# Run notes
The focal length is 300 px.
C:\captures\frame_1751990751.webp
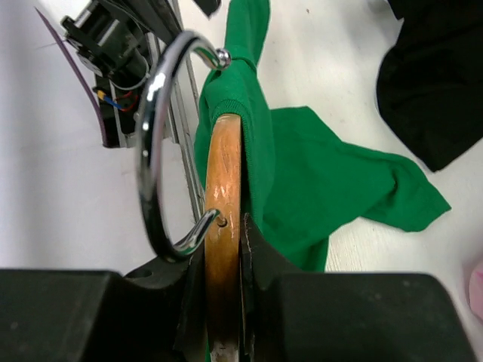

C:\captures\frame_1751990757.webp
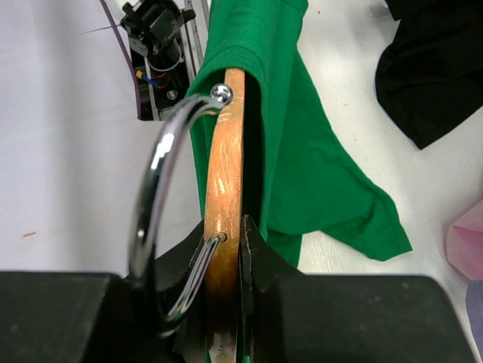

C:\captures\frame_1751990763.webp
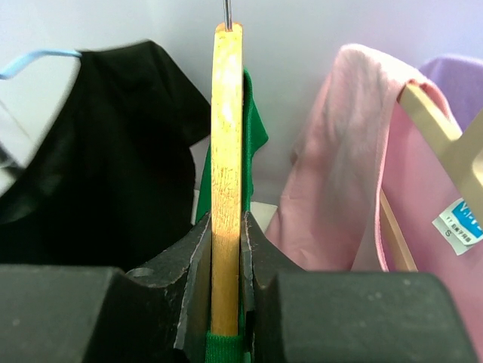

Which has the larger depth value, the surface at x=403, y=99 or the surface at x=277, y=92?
the surface at x=277, y=92
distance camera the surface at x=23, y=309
approx. 3.2cm
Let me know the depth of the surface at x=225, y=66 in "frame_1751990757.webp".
approx. 16.7cm
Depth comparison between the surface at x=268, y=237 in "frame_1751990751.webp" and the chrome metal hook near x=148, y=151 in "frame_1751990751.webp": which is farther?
the surface at x=268, y=237 in "frame_1751990751.webp"
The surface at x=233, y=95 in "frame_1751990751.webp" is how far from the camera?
approx. 14.7cm
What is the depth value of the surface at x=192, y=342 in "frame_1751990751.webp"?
approx. 7.8cm
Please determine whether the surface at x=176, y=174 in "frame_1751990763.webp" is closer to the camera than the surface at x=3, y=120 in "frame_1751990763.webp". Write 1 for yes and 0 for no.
1
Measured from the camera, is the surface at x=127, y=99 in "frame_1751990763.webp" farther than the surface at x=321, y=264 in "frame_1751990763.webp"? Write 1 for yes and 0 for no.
0
